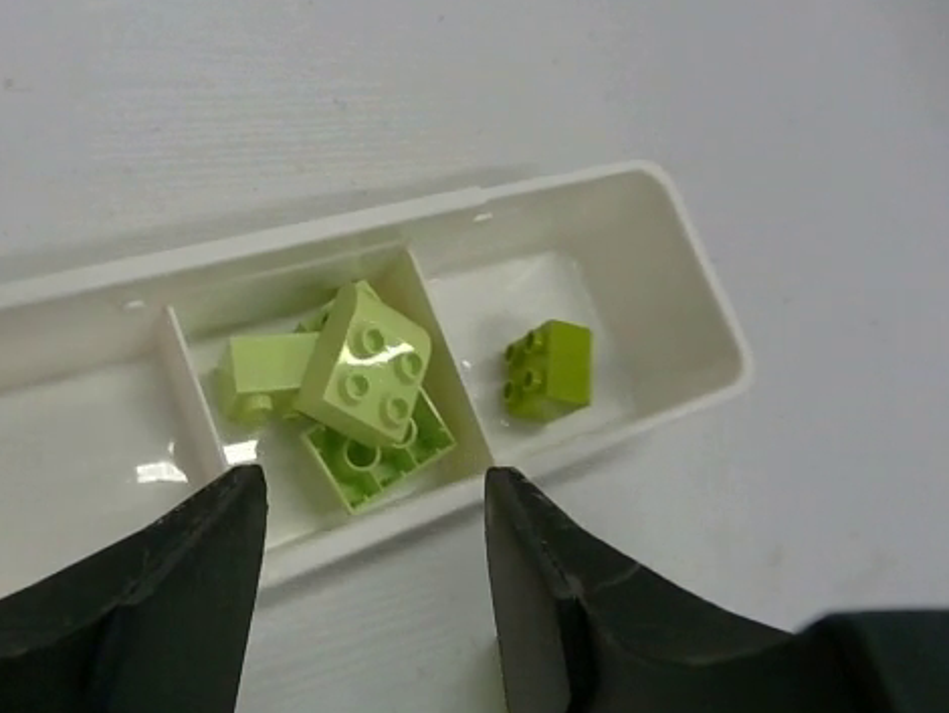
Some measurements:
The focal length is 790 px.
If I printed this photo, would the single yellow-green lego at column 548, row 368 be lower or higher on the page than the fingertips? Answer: higher
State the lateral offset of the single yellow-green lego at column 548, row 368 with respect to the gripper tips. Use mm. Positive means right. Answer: 56
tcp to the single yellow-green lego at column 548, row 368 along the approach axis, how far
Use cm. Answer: 11.3
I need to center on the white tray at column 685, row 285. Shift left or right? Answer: right
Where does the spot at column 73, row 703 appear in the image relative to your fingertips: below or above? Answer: below
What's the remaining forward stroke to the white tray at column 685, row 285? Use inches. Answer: 5.9
